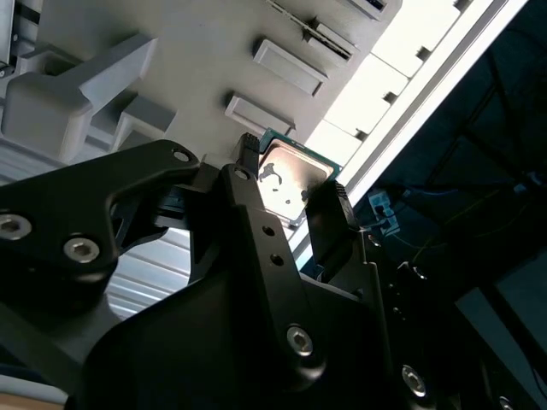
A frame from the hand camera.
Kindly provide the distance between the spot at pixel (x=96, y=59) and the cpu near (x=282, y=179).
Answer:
About 12.4 centimeters.
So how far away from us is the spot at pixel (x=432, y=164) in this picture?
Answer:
About 124.1 centimeters.
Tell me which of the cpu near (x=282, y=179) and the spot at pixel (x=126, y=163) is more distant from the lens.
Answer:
The cpu near (x=282, y=179).
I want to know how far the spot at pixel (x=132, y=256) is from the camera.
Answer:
About 38.2 centimeters.
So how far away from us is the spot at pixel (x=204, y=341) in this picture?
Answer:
About 6.3 centimeters.
